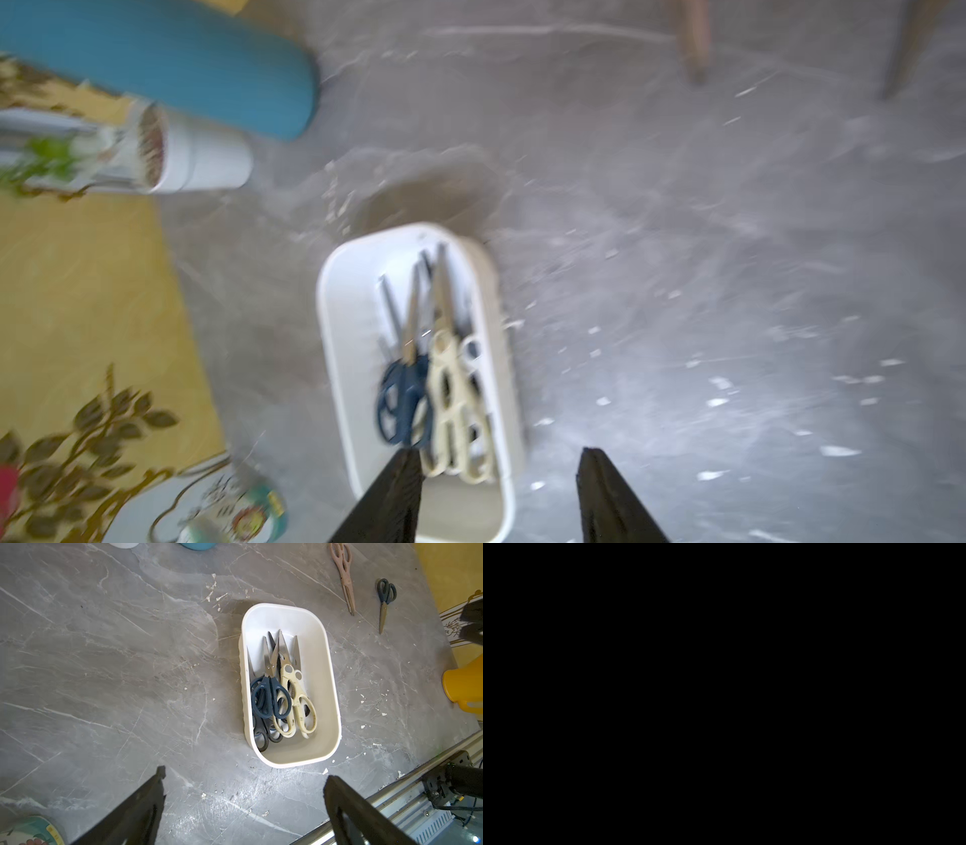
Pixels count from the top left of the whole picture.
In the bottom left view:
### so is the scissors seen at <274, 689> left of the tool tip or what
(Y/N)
N

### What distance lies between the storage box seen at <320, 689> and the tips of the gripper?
26.9 centimetres

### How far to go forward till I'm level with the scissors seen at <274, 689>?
19.3 centimetres

